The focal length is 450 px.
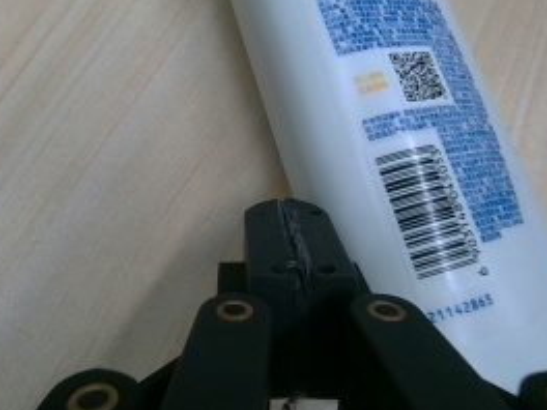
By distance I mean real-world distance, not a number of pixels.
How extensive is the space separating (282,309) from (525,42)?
13.8 cm

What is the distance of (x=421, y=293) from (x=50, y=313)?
0.292 feet

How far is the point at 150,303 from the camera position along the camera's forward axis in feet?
0.378

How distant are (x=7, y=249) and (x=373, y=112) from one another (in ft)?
0.319

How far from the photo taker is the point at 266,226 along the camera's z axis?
87 mm

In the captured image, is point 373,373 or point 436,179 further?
point 436,179

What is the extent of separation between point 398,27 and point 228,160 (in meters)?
0.055

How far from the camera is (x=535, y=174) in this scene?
0.145m

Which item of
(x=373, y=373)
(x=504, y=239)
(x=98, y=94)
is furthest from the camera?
(x=98, y=94)

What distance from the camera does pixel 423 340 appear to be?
64mm

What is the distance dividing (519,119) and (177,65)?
11.0 centimetres

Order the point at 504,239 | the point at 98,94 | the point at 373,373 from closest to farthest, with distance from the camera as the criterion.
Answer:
the point at 373,373 < the point at 504,239 < the point at 98,94

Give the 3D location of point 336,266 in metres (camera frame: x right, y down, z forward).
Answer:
(0.010, 0.010, 0.076)

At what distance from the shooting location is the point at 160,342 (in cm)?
11.3

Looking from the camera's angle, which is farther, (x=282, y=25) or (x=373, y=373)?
(x=282, y=25)

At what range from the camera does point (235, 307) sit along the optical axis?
69mm

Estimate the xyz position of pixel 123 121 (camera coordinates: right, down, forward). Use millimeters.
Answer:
(-43, -24, 126)

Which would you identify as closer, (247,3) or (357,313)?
(357,313)

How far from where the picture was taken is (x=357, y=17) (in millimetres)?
105

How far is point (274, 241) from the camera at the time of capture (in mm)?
83

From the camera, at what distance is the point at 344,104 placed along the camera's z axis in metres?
0.102

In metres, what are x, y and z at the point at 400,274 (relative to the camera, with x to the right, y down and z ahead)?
(0.027, 0.015, 0.097)

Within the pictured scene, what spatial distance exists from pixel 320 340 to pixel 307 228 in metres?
0.020
